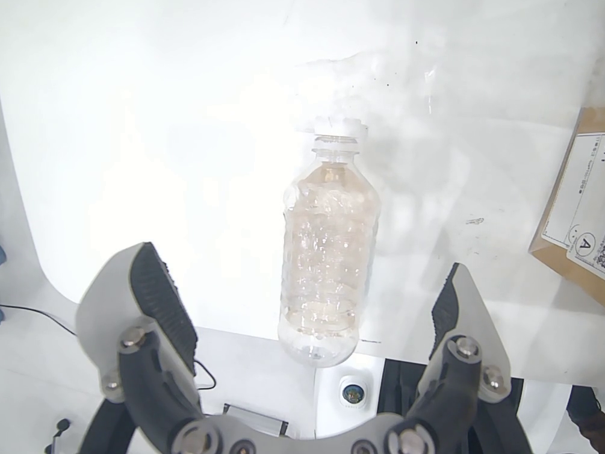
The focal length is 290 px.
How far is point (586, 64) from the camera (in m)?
0.174
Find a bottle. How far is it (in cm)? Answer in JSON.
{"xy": [332, 205], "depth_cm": 18.1}
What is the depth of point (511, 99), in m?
0.191
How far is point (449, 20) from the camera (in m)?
0.179
